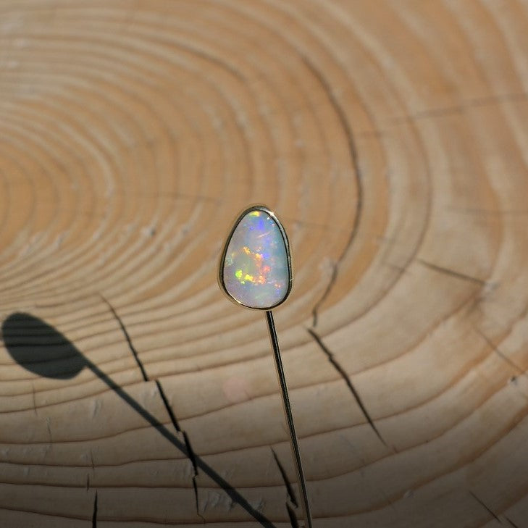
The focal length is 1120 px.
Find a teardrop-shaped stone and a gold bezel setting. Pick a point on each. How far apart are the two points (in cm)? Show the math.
Teardrop-shaped stone: at (256, 261), depth ≈ 14.9 cm
Gold bezel setting: at (225, 250), depth ≈ 14.8 cm
Gap across the image ≈ 0.4 cm
Depth gap = 14.9 - 14.8 = 0.1 cm
Total distance = √(gap across the image² + depth gap²) = √(0.4² + 0.1²) = 0.4 cm
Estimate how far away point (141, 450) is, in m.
0.157
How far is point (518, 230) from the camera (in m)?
0.185
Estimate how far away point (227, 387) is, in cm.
16.6
